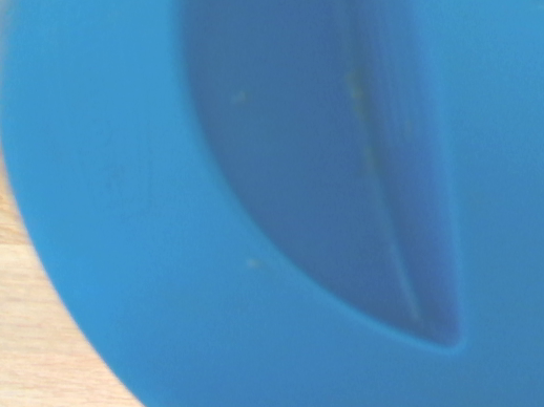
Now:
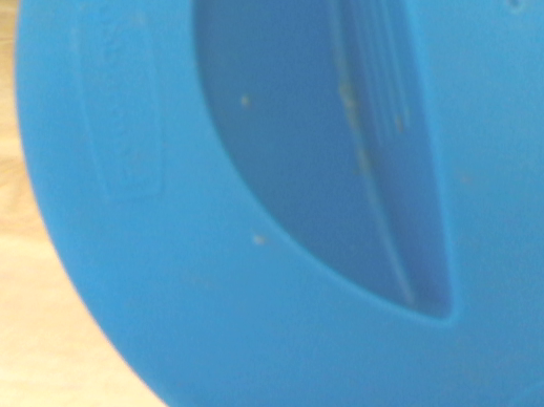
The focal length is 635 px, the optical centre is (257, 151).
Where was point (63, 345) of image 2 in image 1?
[44, 368]
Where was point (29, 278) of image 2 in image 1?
out of view
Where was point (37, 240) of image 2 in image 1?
out of view
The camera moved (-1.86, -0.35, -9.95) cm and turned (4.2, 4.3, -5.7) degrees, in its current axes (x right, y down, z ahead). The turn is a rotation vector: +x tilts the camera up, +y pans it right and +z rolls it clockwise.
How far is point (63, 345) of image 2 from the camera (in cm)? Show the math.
Same point in image 1: (44, 368)
Lens distortion: small
With the camera's turn undone = (44, 368) rotated by (-4.2, -4.3, 5.7) degrees = (-42, 403)
Parallax in x = -42 - 63 = -105 px
Pixels from centre = -42 - 257 = -299 px
Depth = (focal length * move right - pixels from centre * move ahead) / parallax = (635 * (-1.86) - (-299) * (-9.95)) / (-105) = (-1181.1 - 2975.05) / (-105) = -4156.15 / (-105) = 39.6 cm
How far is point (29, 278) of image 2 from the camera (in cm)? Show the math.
Same point in image 1: out of view, so can't triangulate
Depth ≈ 40.0 cm
